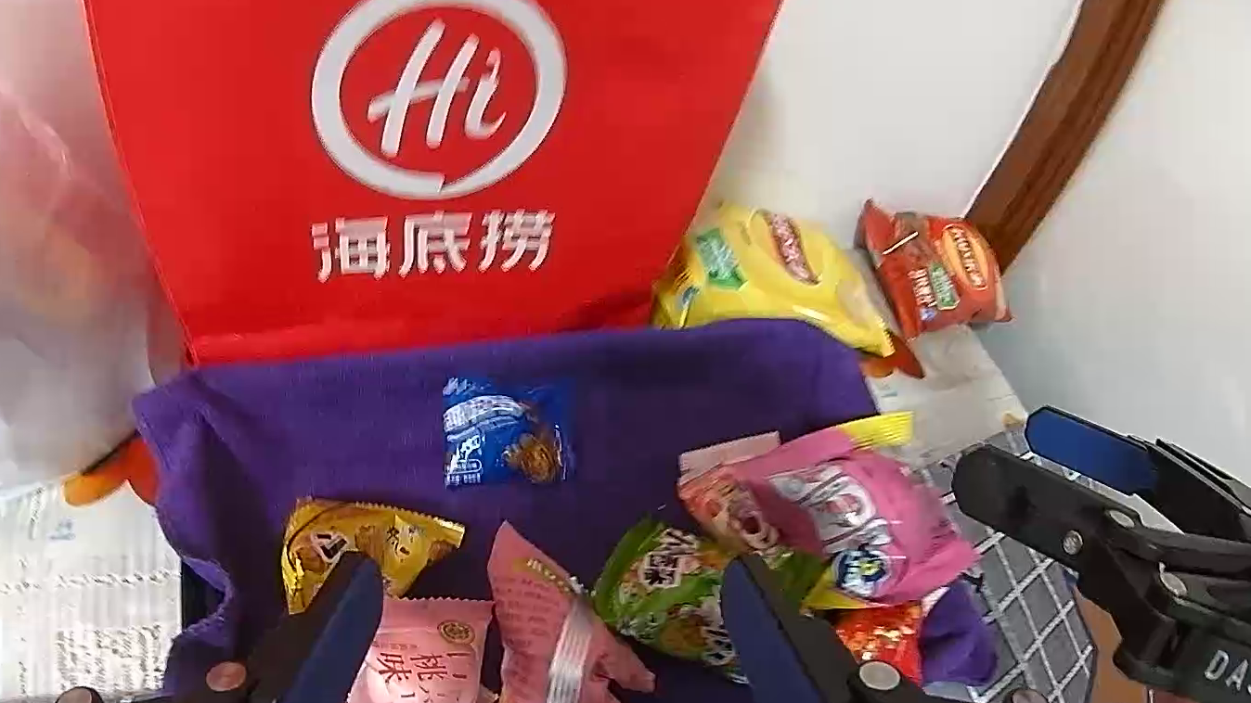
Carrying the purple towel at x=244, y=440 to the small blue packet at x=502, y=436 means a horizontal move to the right in the frame.
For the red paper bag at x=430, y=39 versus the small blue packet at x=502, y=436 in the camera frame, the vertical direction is up.
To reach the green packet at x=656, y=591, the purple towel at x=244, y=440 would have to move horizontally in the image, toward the right.
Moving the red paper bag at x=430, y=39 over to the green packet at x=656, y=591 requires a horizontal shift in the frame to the right.
